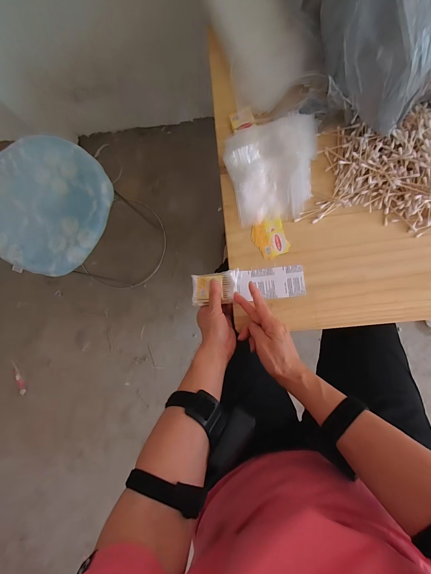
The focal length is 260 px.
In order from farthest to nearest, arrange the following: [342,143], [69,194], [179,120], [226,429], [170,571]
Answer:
[179,120], [69,194], [342,143], [226,429], [170,571]

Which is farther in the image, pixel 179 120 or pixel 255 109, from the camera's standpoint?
pixel 179 120

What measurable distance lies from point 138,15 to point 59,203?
513mm

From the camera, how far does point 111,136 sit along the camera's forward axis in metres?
0.970

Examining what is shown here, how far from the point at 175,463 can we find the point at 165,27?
946 millimetres

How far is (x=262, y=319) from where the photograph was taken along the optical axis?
400 mm

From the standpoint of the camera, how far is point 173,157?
0.959m

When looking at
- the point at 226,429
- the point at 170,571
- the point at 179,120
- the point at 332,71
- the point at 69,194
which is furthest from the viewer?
the point at 179,120

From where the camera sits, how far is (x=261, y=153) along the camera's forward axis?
16.95 inches

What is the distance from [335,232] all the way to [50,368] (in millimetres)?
1020

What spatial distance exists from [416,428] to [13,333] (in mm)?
1188

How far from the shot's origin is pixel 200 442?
312 mm

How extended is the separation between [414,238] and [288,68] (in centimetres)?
34.3

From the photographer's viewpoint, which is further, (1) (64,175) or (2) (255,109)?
(1) (64,175)

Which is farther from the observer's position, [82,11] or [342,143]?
[82,11]

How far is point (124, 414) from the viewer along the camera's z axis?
93.4 centimetres

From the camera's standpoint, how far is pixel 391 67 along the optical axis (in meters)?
0.334

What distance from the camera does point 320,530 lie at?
23.0 cm

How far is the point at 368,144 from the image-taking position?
16.88 inches

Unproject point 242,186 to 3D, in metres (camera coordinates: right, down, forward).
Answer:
(0.045, -0.167, 0.436)

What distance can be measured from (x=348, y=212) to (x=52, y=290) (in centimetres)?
97.5

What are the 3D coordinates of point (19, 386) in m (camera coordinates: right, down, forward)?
(-0.706, 0.360, 0.949)

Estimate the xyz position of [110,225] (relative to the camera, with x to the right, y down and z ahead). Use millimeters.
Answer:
(-370, -218, 932)
